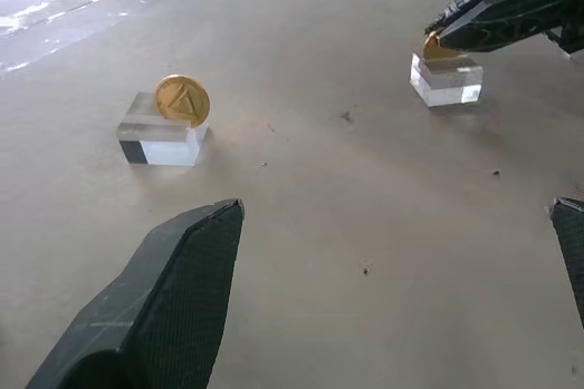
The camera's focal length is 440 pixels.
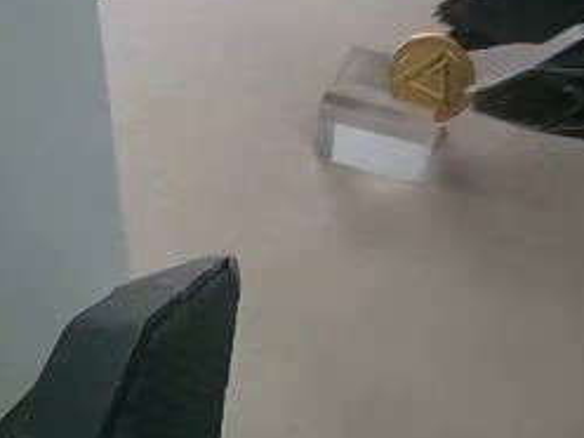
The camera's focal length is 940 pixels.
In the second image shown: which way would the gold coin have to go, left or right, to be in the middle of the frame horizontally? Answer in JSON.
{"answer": "left"}
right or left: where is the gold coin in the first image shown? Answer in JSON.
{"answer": "left"}
